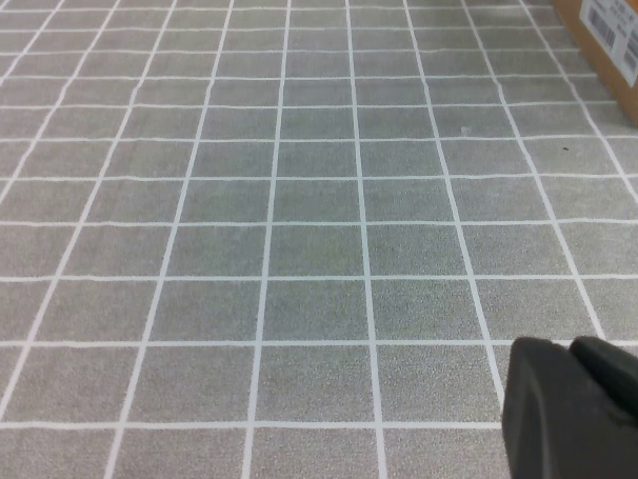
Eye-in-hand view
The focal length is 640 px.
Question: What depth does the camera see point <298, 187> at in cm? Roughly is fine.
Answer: 36

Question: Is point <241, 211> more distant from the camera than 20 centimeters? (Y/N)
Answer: Y

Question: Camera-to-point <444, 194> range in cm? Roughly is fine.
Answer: 35

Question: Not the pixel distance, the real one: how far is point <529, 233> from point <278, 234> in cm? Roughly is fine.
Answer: 13

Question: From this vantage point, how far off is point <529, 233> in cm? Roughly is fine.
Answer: 33

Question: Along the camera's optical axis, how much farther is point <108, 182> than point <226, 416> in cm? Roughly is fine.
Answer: 12

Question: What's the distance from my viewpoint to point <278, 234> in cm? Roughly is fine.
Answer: 33

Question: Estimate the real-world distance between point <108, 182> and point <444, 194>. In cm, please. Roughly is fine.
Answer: 19

